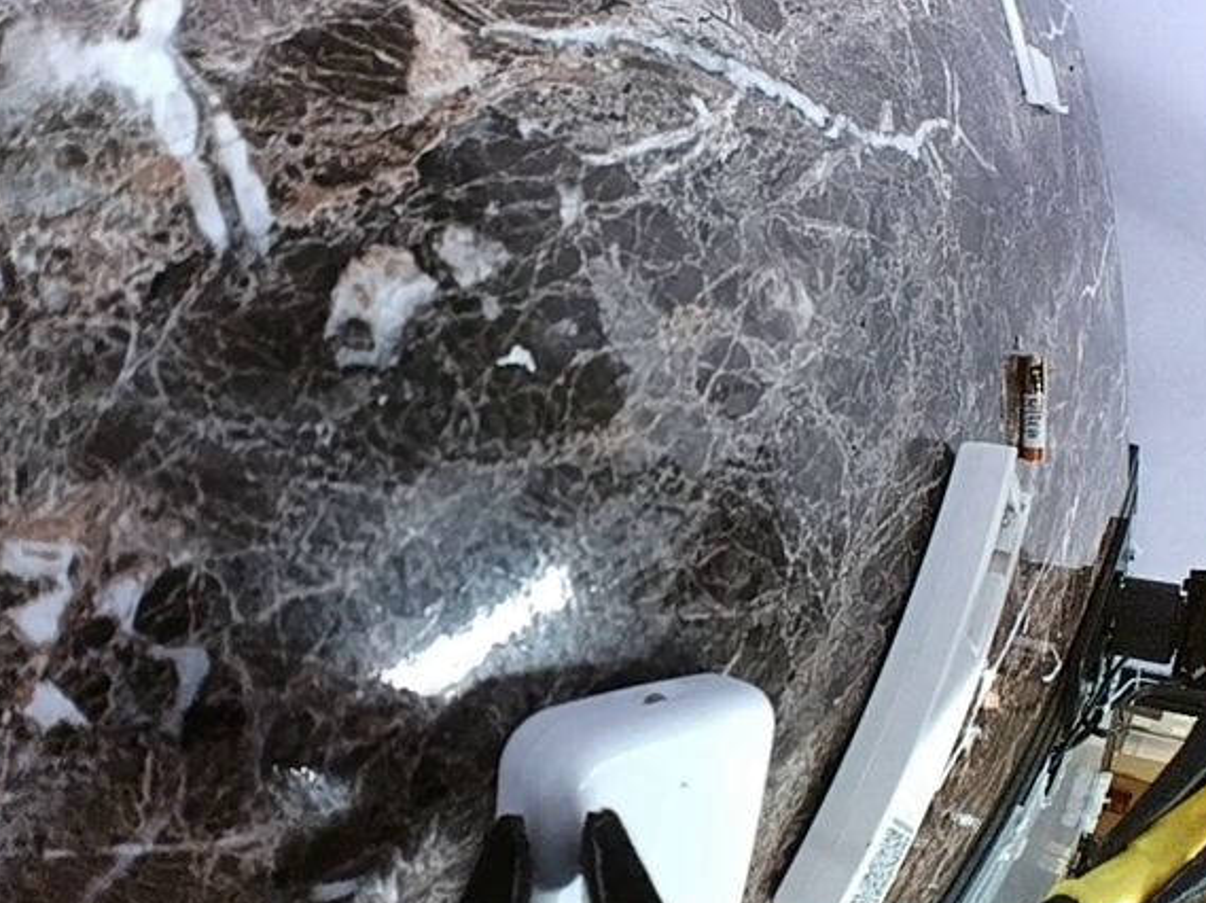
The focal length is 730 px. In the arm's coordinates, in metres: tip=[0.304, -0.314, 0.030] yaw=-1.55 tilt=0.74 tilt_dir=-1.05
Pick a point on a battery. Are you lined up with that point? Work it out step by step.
Battery: pixel (1033, 367)
Spot straight below the gripper: (559, 841)
Error right in the image: about 0.251 m
Error up in the image: about 0.071 m
Image right, in the arm's axes = (cos(yaw), sin(yaw)) = (cos(-1.55), sin(-1.55)) = (0.021, -1.000)
Image up, in the arm's axes = (-sin(yaw), cos(yaw)) = (1.000, 0.021)
Move = error right * image right + error up * image up = 0.251 * (0.021, -1.000) + 0.071 * (1.000, 0.021) = (0.076, -0.250) m
Goal = tip + move = (0.304, -0.314) + (0.076, -0.250) = (0.380, -0.564) m
Length of the move = sqrt(0.076^2 + (-0.250)^2) = 0.261 m
Lined up (within 0.02 m)? 0.261 >= 0.02, so no
